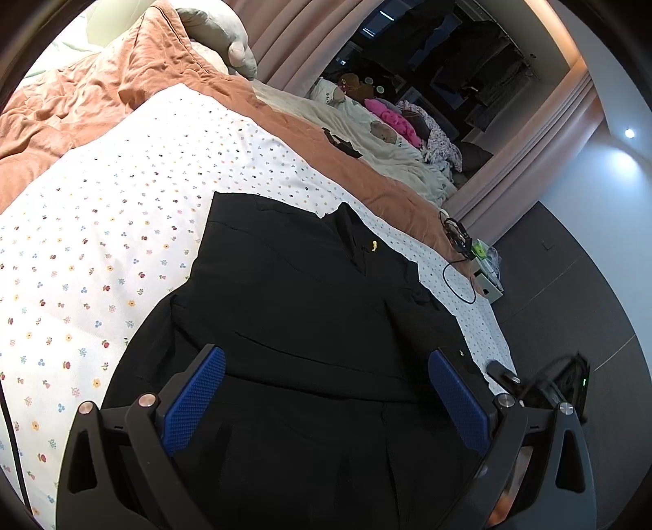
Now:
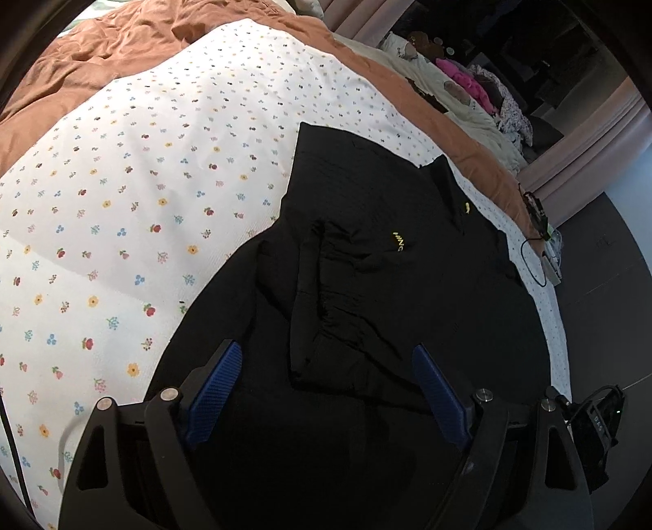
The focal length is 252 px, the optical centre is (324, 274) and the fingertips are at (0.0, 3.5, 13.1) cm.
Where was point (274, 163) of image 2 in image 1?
[190, 231]
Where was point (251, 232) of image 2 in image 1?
[170, 289]
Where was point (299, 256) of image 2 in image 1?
[202, 305]
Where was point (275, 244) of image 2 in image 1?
[184, 296]
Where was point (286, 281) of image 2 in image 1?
[192, 322]
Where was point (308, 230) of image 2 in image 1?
[210, 285]
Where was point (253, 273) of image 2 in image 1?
[169, 318]
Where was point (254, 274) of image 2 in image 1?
[169, 318]
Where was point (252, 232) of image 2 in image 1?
[171, 289]
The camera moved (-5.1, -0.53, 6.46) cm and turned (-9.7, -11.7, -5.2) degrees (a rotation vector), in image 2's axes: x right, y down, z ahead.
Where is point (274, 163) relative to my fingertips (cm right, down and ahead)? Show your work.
Match in image 1: (190, 231)
Lens distortion: too large to triangulate
Depth ≈ 22.2 cm
Right of the camera ≈ -4.8 cm
Down from the camera ≈ -10.7 cm
Offset = (right, down, depth) − fingertips = (-4.8, -10.7, 22.2) − (0.0, 3.5, 13.1) = (-4.8, -14.2, 9.1) cm
Is that point where the fingertips would close? no
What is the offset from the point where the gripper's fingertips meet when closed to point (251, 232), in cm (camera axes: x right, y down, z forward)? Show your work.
Match in image 1: (170, 289)
Lens distortion: too large to triangulate
Depth ≈ 17.5 cm
Right of the camera ≈ -5.3 cm
Down from the camera ≈ -3.1 cm
Offset = (right, down, depth) − fingertips = (-5.3, -3.1, 17.5) − (0.0, 3.5, 13.1) = (-5.3, -6.6, 4.4) cm
Is that point where the fingertips would close? no
